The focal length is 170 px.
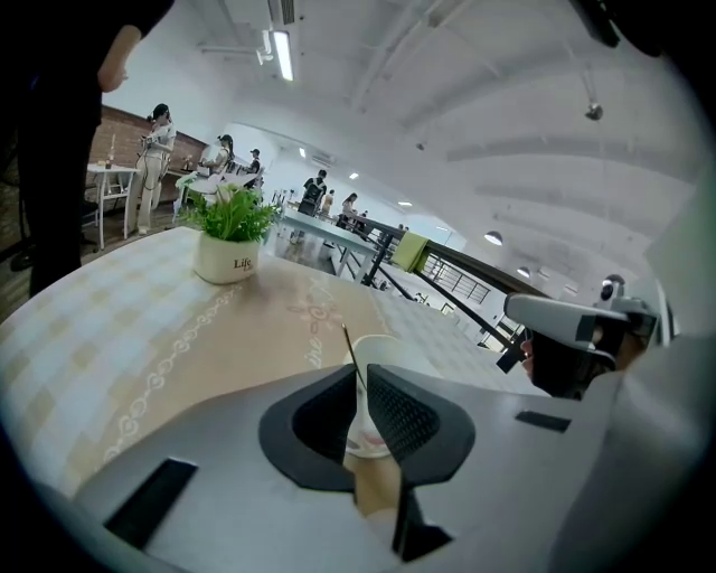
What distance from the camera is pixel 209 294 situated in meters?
0.178

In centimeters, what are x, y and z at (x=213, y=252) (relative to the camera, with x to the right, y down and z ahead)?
(-20.1, -4.5, 19.1)

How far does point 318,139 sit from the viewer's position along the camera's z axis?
2.562 m

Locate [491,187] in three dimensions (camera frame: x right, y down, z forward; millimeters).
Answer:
(2867, -2089, 2763)

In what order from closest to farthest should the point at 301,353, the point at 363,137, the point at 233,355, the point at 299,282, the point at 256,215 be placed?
the point at 233,355, the point at 301,353, the point at 256,215, the point at 299,282, the point at 363,137

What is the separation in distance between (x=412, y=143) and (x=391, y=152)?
46.8 cm

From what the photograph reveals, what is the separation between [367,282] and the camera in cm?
143.4

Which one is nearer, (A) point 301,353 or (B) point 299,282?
(A) point 301,353

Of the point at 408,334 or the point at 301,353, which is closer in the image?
the point at 301,353

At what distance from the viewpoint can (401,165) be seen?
9.697 ft

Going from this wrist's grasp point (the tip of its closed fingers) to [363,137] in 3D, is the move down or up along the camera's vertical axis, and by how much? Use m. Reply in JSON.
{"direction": "up", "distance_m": 2.865}

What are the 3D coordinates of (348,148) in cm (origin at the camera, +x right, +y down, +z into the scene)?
(-18.1, -261.9, 272.0)

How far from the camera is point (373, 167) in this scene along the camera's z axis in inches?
116.80

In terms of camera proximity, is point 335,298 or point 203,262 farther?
point 335,298

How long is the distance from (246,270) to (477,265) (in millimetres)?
772

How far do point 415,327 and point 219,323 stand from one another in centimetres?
36.2

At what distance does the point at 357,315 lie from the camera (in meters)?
0.306

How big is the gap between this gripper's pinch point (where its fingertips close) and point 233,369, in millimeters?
118

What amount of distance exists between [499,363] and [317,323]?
60.6 cm

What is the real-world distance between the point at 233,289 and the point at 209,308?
54mm

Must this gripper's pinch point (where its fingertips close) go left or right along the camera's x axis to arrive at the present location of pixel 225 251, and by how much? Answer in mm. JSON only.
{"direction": "left", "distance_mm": 192}

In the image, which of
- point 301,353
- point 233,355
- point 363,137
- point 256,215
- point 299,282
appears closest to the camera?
point 233,355

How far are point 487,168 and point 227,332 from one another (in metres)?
4.048

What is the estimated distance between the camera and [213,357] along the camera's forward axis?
0.377 feet

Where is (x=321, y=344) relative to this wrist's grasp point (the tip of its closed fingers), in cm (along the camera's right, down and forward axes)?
(-5.3, 2.1, 9.3)

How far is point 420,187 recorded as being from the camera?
10.585 ft

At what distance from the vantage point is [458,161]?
8.768 feet
